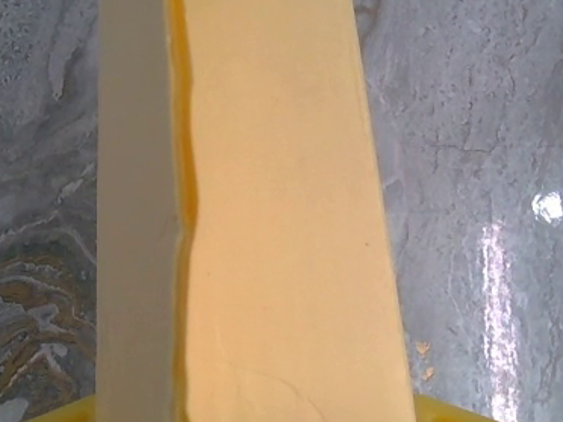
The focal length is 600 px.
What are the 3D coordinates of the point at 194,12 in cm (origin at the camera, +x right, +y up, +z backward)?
(-1.2, 2.8, -8.3)

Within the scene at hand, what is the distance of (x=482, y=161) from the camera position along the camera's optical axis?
0.699ft

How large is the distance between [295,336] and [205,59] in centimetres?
3.9

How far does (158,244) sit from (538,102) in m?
0.19

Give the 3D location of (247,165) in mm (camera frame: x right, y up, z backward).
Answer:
(-5, 6, -77)

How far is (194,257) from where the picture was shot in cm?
7.0

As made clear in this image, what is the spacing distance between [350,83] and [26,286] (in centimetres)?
13.0

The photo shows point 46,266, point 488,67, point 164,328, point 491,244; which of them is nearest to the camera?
point 164,328

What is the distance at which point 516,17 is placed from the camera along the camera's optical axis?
23.9 cm

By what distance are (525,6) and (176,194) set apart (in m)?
0.22

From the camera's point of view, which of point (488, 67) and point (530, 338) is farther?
point (488, 67)

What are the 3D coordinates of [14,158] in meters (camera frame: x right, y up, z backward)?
(-0.088, 0.017, -0.190)

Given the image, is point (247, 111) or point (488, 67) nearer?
point (247, 111)

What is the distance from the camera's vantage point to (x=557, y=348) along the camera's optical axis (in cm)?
19.1

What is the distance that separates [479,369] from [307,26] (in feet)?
0.44

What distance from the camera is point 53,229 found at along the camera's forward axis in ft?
0.60

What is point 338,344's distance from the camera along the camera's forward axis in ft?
0.24

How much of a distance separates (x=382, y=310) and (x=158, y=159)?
1.37 inches

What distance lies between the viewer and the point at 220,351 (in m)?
0.07

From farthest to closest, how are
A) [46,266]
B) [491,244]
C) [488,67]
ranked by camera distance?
[488,67] > [491,244] > [46,266]

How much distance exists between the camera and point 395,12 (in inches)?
9.15

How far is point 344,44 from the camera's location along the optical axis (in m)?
0.09

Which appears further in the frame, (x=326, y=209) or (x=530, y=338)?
(x=530, y=338)
